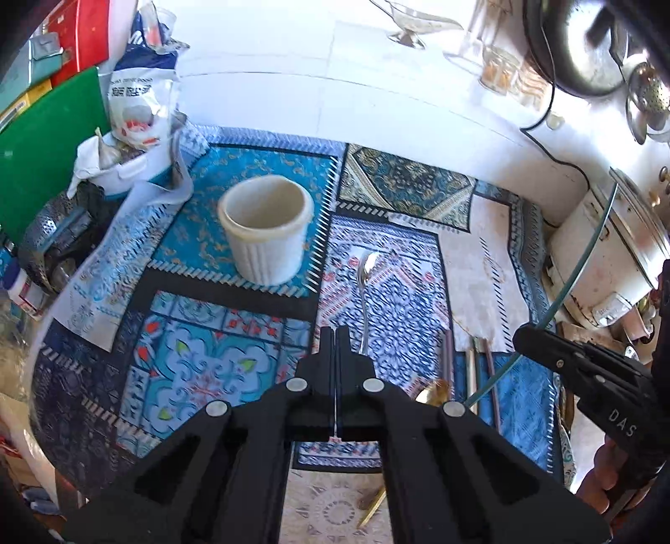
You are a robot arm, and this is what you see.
Across, is the white ribbed cup at pixel x=266, y=214 bigger than 3.4 cm?
A. No
B. Yes
B.
Need depth of the white ribbed cup at pixel x=266, y=214 from the camera.
A. 42.6 cm
B. 26.2 cm
B.
Figure out the length of the white ribbed cup at pixel x=266, y=214.
A. 20.7 cm
B. 35.9 cm
C. 12.0 cm
D. 62.2 cm
C.
